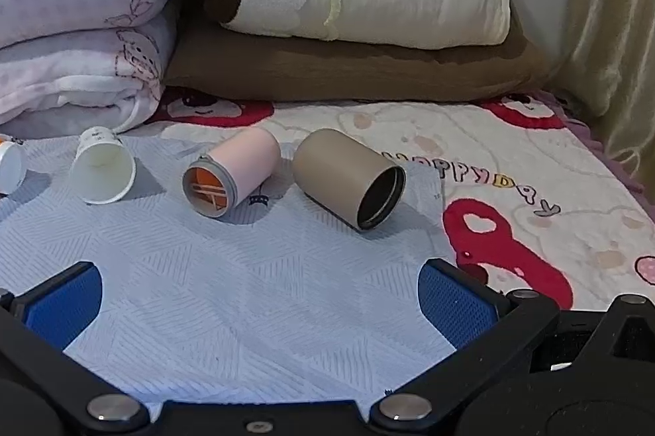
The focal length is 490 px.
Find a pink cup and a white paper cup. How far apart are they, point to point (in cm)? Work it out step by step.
Pink cup: pixel (232, 179), depth ≈ 46.8 cm
White paper cup: pixel (102, 173), depth ≈ 49.5 cm
Gap across the image ≈ 13.8 cm
Depth gap = 49.5 - 46.8 = 2.7 cm
Straight-line distance = sqrt(gap across the image^2 + depth gap^2) = sqrt(13.8^2 + 2.7^2) = 14.1 cm
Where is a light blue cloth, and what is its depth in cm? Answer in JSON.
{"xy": [151, 290], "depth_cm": 40.1}
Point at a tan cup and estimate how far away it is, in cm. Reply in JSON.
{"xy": [347, 178], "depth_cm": 46.1}
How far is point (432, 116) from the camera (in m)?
0.726
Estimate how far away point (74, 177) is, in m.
0.482
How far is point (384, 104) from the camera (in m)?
0.755
